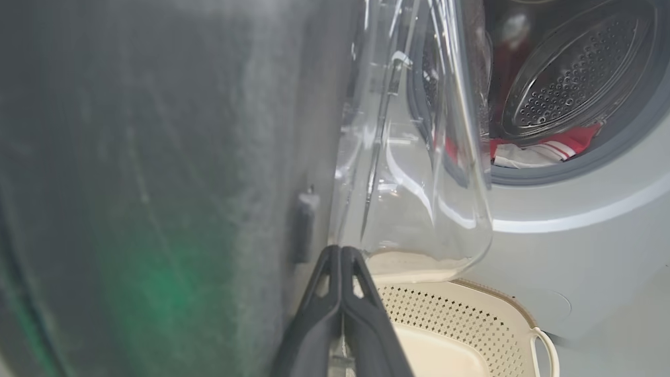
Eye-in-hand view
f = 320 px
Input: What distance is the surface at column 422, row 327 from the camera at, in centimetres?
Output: I'd say 53.4 cm.
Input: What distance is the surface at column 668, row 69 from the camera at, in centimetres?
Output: I'd say 34.7 cm.
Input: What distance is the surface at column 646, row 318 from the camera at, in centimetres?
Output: I'd say 70.2 cm.
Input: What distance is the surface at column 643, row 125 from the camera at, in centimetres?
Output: I'd say 38.3 cm.
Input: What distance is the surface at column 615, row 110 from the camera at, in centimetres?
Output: I'd say 41.2 cm.
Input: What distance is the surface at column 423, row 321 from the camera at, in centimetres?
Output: I'd say 52.9 cm.
